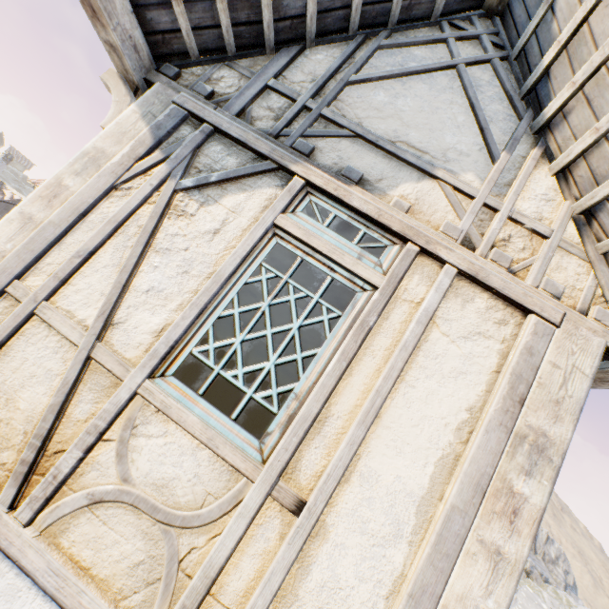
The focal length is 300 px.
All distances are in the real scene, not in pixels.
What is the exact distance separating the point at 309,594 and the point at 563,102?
12.7 ft

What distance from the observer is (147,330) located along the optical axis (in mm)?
2016

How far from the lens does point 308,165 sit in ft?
7.81

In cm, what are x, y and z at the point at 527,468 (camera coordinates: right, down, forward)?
(135, 99, 184)

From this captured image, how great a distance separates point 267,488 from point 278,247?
154 cm

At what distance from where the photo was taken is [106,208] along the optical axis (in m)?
2.27

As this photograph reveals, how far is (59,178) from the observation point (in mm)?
2338

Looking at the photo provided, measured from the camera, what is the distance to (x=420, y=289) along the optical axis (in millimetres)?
2158

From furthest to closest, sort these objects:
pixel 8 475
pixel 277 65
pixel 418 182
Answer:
pixel 277 65, pixel 418 182, pixel 8 475

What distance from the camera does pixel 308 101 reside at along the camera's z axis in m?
2.74

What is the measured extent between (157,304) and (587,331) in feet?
9.72

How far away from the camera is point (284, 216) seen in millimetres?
2260

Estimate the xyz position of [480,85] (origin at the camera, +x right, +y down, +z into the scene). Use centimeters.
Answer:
(168, -209, 291)

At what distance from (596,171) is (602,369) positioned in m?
1.49

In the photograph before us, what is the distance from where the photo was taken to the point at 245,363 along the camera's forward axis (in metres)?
1.97

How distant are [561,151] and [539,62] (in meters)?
0.88

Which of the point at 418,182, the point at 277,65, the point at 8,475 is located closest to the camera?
the point at 8,475

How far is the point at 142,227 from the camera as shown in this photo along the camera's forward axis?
2.23 meters

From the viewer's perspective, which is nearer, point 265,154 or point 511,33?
point 265,154

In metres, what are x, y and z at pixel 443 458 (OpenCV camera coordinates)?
(0.84, 0.93, 1.84)

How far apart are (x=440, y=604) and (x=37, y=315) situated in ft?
9.64

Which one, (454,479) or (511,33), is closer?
(454,479)
